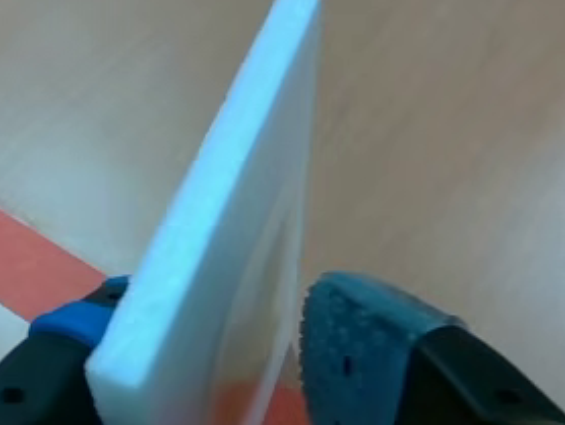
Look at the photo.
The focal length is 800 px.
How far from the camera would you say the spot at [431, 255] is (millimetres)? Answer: 188 millimetres
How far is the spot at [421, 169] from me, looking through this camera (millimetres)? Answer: 202 millimetres
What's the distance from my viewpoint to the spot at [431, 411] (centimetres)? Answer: 10.7 centimetres
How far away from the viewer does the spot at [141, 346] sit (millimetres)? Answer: 83 millimetres
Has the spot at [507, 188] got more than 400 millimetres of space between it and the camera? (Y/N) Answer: N
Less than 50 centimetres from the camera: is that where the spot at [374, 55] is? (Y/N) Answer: Y
